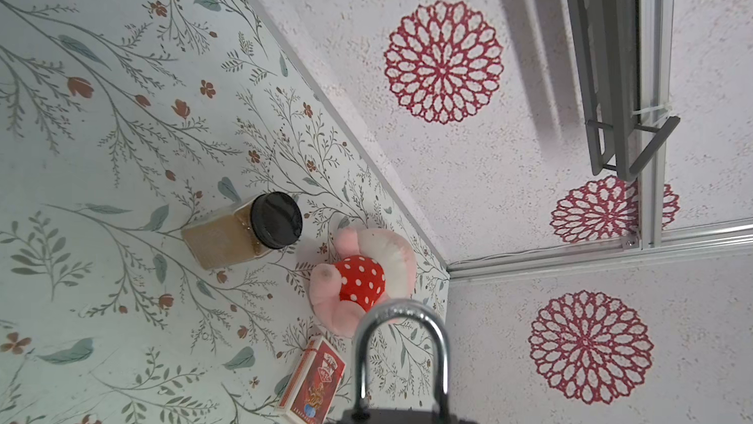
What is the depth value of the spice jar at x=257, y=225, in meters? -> 0.261 m
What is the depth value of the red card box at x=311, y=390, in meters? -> 0.385 m
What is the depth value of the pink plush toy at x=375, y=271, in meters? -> 0.448 m
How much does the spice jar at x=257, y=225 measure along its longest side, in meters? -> 0.107 m
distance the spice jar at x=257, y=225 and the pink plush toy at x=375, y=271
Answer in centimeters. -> 20.7 cm
